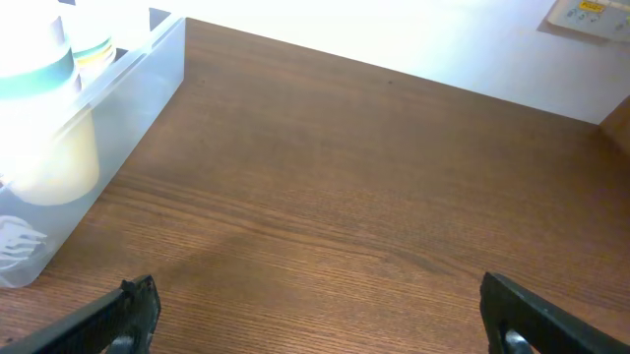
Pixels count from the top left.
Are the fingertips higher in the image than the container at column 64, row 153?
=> No.
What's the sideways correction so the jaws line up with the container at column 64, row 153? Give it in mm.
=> Around 155 mm to the left.
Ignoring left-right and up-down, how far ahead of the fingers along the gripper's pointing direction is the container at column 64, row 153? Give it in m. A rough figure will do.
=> Estimated 0.11 m.
